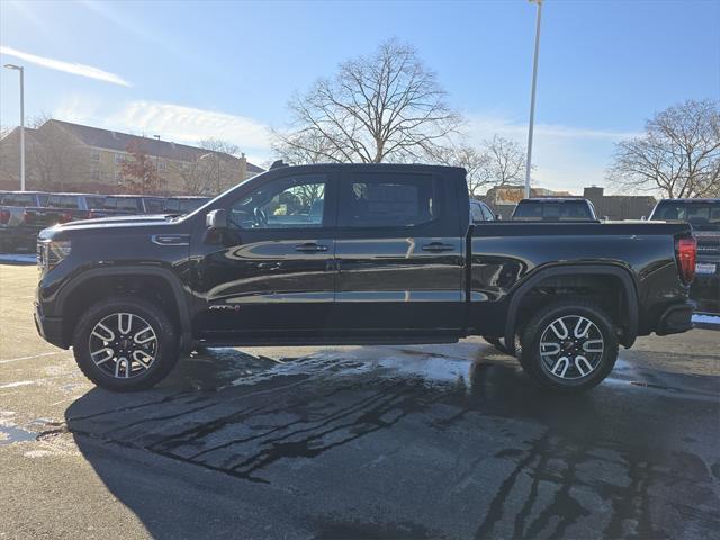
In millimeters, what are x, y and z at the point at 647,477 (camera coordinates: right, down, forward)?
(1802, 1302, 3578)

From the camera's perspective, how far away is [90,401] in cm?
483

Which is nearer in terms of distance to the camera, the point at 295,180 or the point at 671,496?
the point at 671,496

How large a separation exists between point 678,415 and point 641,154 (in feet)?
132

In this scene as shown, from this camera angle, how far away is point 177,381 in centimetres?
543

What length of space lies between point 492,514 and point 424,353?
3637 millimetres

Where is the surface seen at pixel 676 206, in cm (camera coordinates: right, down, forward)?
(688, -138, 1239)

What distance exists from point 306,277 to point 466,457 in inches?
78.7

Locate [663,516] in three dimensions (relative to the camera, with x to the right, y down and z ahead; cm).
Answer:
(164, 134, 310)

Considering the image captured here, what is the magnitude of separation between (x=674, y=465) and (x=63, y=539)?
3669 mm

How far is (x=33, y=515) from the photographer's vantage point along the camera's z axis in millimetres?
3010

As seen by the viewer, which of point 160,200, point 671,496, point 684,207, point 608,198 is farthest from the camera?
point 608,198

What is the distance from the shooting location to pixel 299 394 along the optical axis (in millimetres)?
5078

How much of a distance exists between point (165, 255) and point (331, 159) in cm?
3379

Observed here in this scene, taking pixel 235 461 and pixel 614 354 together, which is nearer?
pixel 235 461

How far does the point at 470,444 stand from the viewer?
404 cm

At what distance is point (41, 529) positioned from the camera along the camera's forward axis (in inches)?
113

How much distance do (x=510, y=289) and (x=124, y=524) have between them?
3.48m

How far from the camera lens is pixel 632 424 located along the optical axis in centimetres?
451

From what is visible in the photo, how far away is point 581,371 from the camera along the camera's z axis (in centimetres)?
515

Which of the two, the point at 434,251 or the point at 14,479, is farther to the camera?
the point at 434,251

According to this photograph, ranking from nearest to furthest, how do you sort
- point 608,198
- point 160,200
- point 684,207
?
point 684,207 → point 160,200 → point 608,198

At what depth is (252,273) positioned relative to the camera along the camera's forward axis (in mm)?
4898
